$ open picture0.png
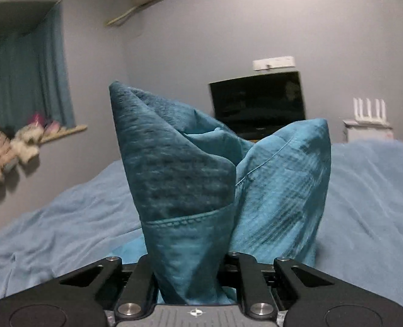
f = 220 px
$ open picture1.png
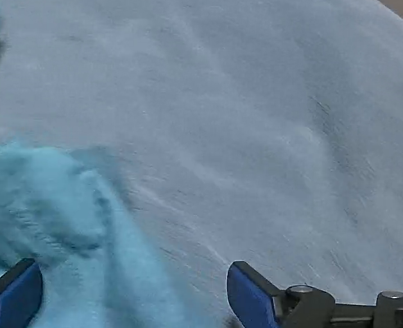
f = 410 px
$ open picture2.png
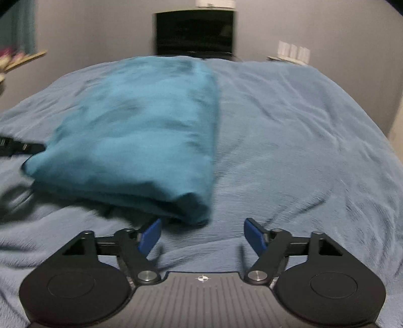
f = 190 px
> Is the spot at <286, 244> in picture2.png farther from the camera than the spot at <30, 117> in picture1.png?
no
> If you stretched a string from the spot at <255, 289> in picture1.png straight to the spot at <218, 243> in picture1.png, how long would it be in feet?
0.3 feet
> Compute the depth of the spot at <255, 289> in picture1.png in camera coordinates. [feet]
0.4 feet
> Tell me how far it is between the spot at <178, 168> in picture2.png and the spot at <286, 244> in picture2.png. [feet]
0.4 feet
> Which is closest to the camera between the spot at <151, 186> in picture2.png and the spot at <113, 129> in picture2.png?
the spot at <151, 186> in picture2.png
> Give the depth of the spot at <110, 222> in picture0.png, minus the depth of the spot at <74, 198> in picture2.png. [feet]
1.2 feet
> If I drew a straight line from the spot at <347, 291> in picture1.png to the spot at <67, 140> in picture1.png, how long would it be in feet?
0.6 feet
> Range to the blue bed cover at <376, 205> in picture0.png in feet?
1.3 feet
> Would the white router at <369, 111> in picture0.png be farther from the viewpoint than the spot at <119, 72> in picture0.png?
no
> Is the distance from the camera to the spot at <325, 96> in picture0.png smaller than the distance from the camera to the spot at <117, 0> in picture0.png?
yes
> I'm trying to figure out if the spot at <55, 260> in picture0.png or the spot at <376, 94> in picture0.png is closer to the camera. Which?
the spot at <55, 260> in picture0.png
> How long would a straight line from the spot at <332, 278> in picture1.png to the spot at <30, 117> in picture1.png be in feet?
0.7 feet
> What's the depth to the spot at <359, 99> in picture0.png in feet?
4.5 feet
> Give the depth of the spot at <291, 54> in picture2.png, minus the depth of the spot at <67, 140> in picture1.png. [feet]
3.6 feet
